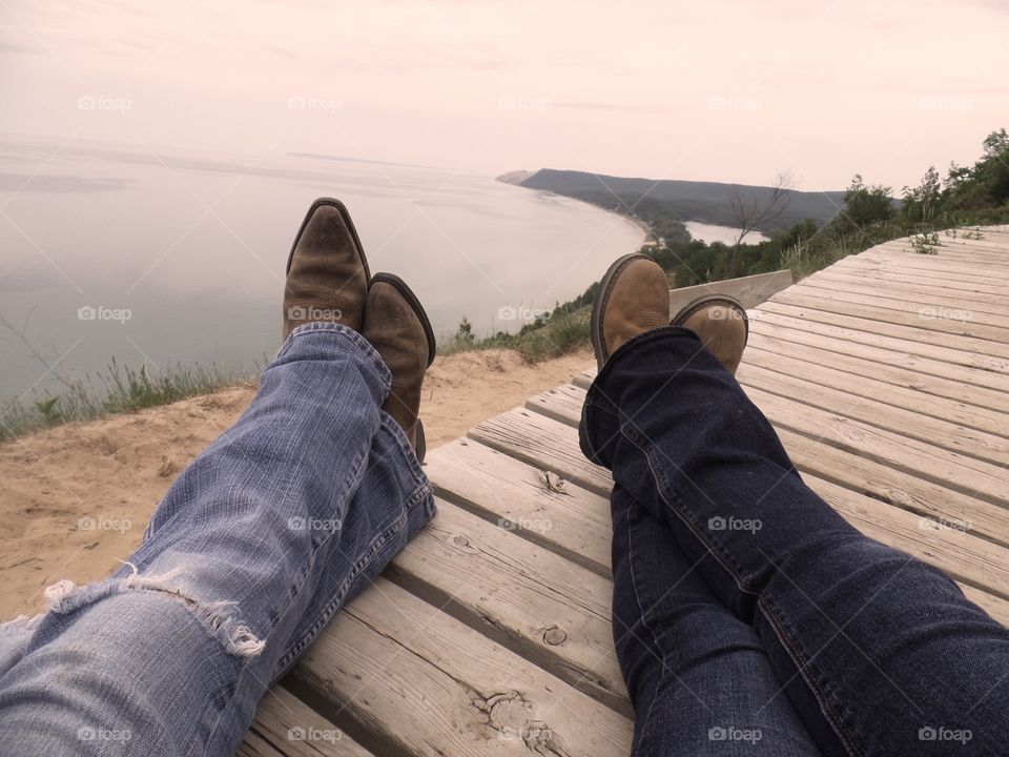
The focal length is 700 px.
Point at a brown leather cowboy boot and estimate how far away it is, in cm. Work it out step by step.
Position in the image: (400, 349)
Edges: (388, 273), (421, 461)
Apparent size = √((421 − 388)² + (461 − 273)²) = 191 px
Physical size ≈ 25.0 cm
Distance from the camera = focal length × physical size ÷ apparent size = 700 × 25.0 ÷ 191 = 91.6 cm
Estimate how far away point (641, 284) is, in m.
1.00
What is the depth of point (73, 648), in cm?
47.5
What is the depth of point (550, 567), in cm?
77.3
